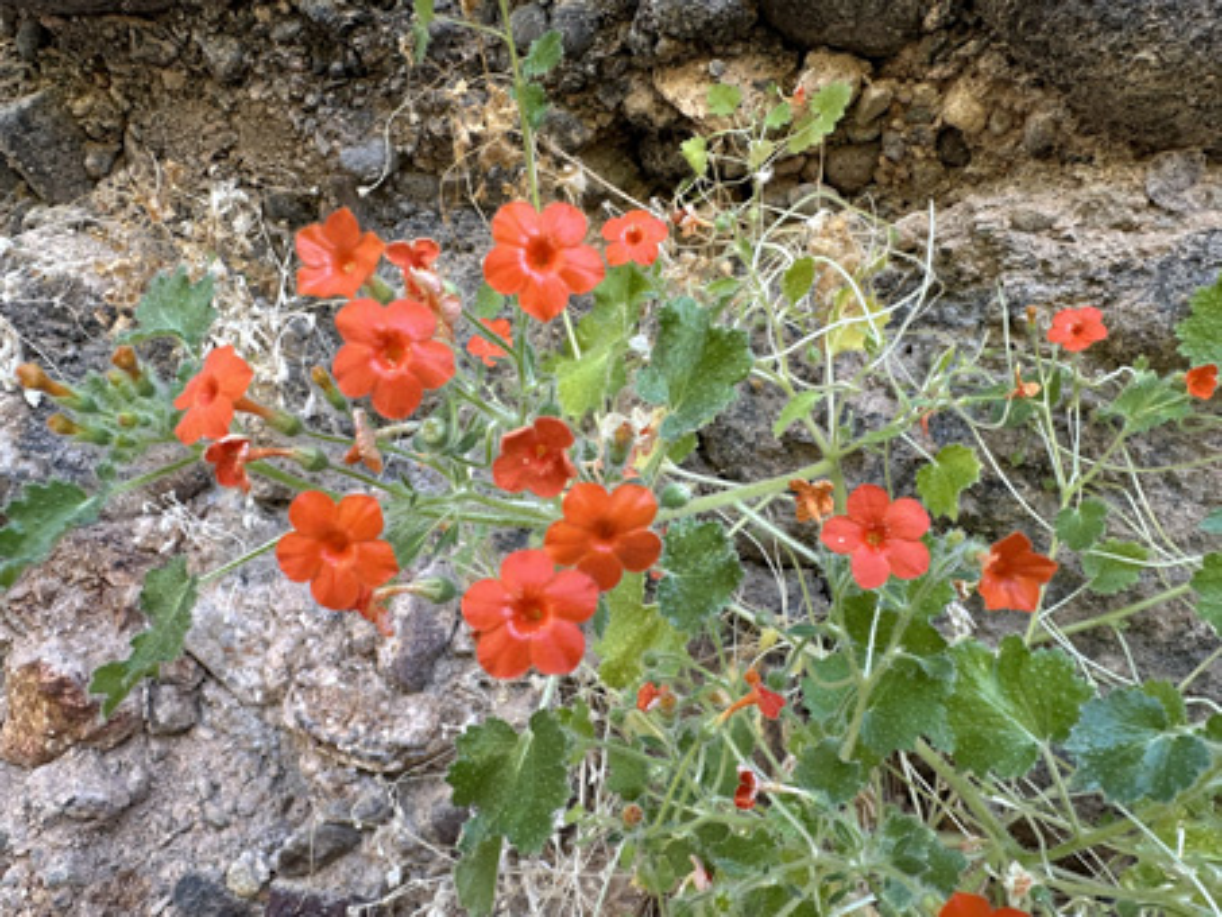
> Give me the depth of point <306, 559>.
roughly 8.8 inches
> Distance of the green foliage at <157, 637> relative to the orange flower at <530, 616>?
roughly 3.1 inches
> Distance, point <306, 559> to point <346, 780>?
roughly 5.9 inches
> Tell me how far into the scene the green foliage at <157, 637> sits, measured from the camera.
roughly 9.4 inches
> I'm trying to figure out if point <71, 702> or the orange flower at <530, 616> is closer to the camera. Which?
the orange flower at <530, 616>
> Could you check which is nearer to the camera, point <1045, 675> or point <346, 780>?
point <1045, 675>
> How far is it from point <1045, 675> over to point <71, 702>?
roughly 10.9 inches
